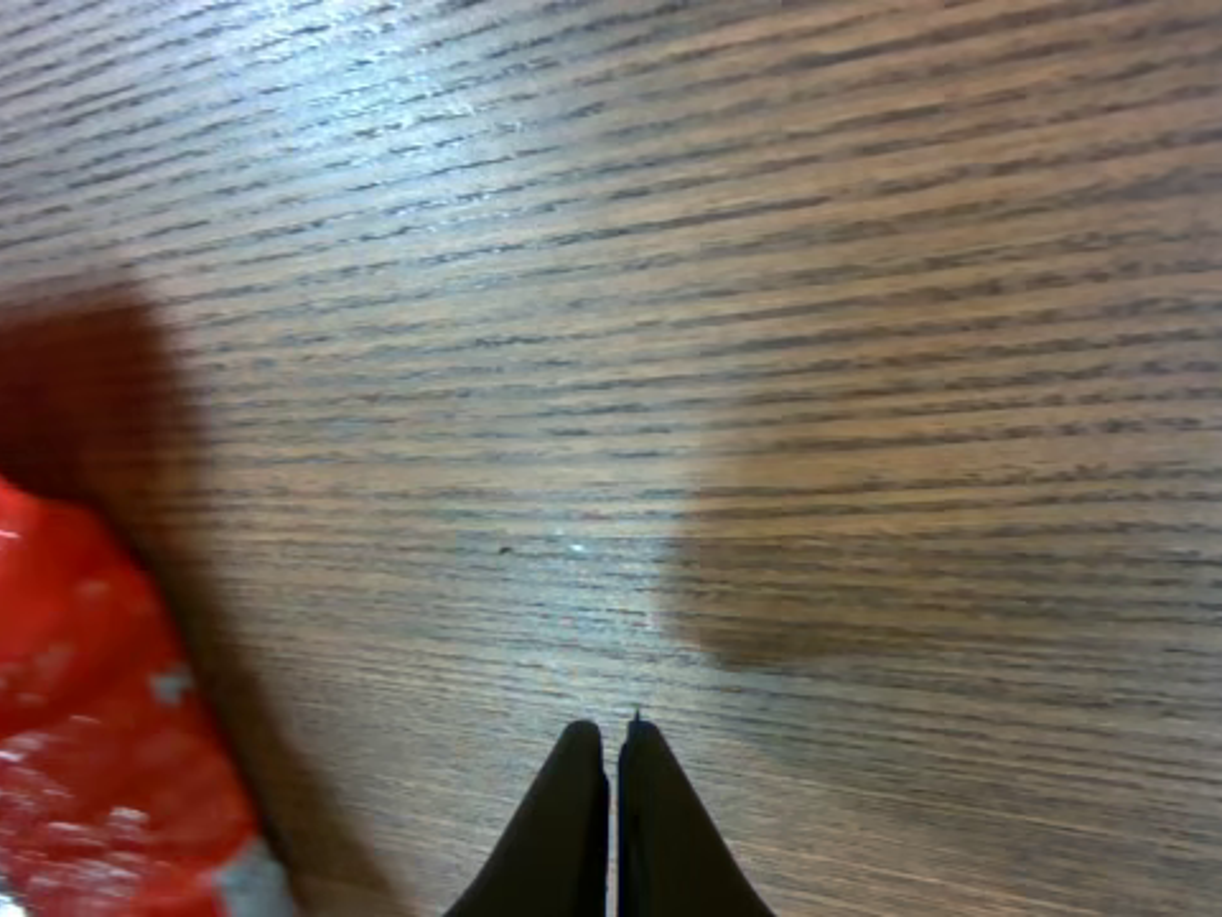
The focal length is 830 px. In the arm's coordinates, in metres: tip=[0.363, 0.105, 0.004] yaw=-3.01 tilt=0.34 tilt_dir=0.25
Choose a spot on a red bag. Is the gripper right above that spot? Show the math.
Red bag: pixel (11, 727)
Going straight down, the gripper lands at: (649, 671)
Error right in the image ≈ -0.090 m
Error up in the image ≈ -0.016 m
Image right, in the arm's axes = (cos(yaw), sin(yaw)) = (cos(-3.01), sin(-3.01)) = (-0.991, -0.131)
Image up, in the arm's axes = (-sin(yaw), cos(yaw)) = (0.131, -0.991)
Move = error right × image right + error up × image up = -0.090 × (-0.991, -0.131) + (-0.016) × (0.131, -0.991) = (0.087, 0.028) m
Target = tip + move = (0.363, 0.105) + (0.087, 0.028) = (0.450, 0.133) m
Distance to move = √(0.087² + 0.028²) = 0.091 m
Lined up (within 0.02 m)? 0.091 ≥ 0.02, so no
